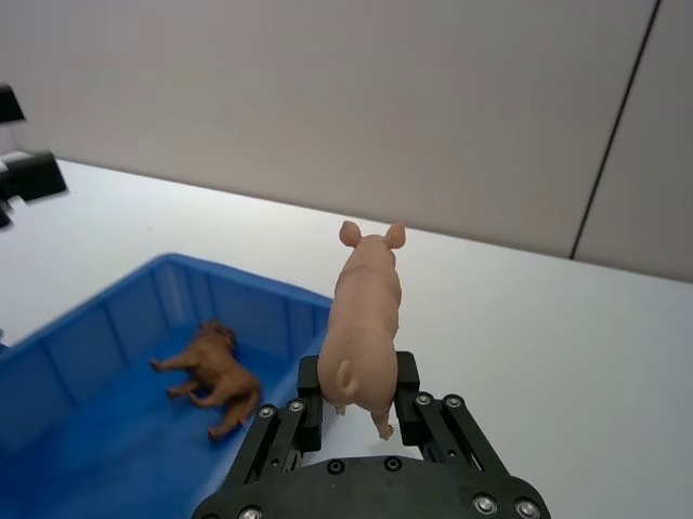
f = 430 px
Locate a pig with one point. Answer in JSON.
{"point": [365, 324]}
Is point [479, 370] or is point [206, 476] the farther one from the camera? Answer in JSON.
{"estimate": "point [479, 370]"}
